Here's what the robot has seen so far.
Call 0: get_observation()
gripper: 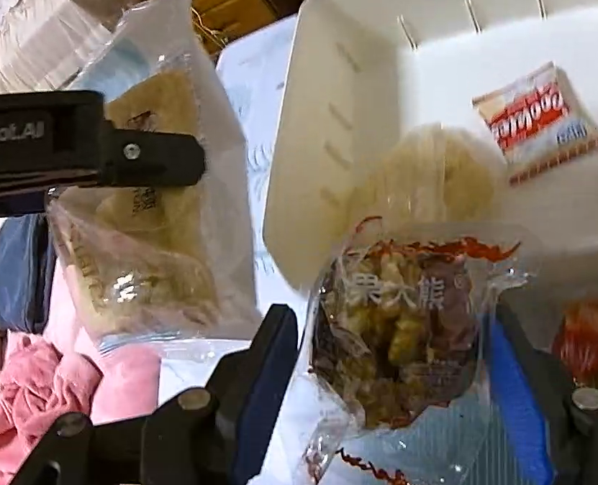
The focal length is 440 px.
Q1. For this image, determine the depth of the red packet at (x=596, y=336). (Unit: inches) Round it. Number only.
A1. 7

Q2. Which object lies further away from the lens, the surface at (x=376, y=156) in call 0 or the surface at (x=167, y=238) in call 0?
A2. surface at (x=376, y=156) in call 0

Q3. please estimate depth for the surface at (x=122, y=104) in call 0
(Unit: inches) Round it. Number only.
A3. 7

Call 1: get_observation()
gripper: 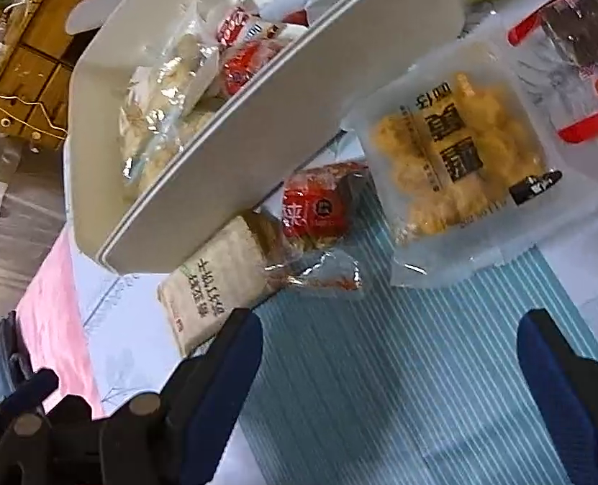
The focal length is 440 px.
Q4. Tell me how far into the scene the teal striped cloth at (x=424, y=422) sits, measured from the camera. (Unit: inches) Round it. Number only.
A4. 9

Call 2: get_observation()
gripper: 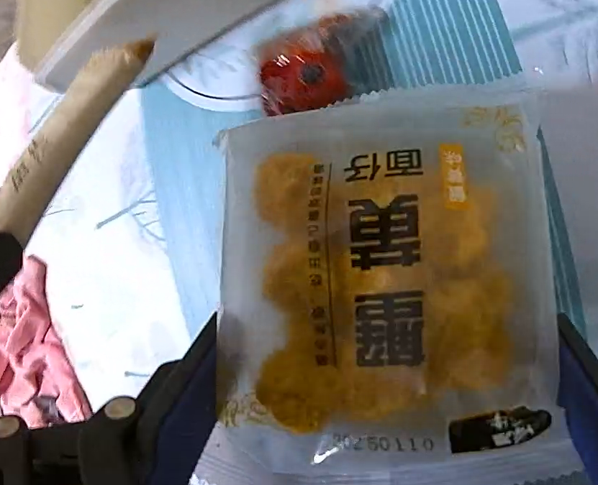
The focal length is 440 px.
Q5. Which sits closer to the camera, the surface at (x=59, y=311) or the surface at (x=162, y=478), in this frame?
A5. surface at (x=162, y=478)

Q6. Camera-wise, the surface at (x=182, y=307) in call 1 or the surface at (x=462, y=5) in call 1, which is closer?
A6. surface at (x=462, y=5) in call 1

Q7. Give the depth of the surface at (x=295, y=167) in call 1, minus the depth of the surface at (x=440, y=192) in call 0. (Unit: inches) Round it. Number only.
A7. 2

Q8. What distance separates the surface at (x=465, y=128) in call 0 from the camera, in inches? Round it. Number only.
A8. 12

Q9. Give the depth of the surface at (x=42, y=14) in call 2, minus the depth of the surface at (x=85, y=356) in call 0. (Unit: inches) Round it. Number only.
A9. -19

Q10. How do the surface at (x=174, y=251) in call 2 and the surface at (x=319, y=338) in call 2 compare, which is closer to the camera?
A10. surface at (x=319, y=338) in call 2

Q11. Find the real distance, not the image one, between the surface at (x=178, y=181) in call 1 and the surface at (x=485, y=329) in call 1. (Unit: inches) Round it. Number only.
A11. 7

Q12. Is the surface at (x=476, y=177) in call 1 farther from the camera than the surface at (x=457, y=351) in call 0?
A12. yes

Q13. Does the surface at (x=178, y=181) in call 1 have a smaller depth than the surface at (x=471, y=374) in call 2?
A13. no

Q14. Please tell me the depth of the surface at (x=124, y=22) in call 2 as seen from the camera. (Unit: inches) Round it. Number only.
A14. 6

